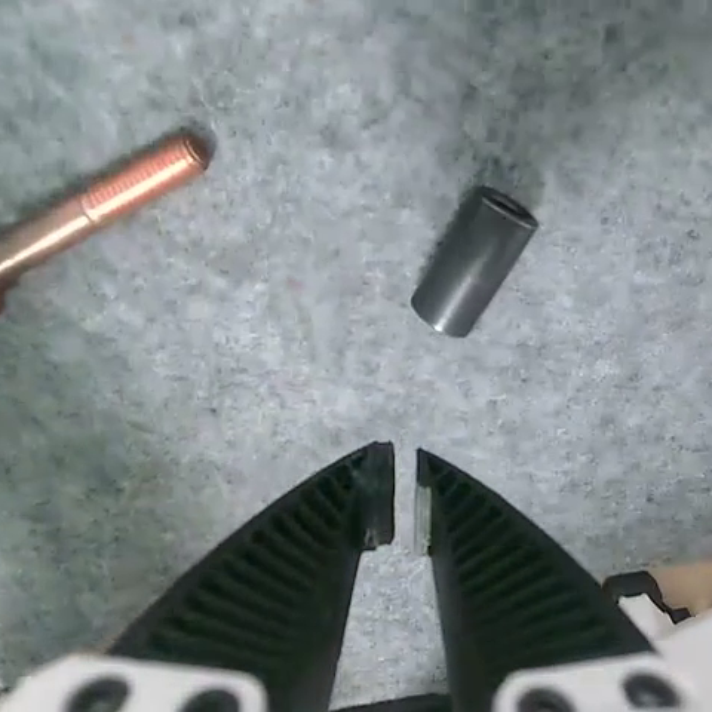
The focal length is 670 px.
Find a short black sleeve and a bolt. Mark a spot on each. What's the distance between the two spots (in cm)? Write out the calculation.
Short black sleeve: pixel (472, 260), depth: about 16.0 cm
Bolt: pixel (71, 223), depth: about 15.6 cm
Offset in the image plane: about 9.3 cm
Depth offset = 16.0 - 15.6 = 0.4 cm
Straight-line distance = sqrt(offset in the image plane^2 + depth offset^2) = sqrt(9.3^2 + 0.4^2) = 9.3 cm
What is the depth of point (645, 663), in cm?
7.8
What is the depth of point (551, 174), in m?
0.166
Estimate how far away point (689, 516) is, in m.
0.224
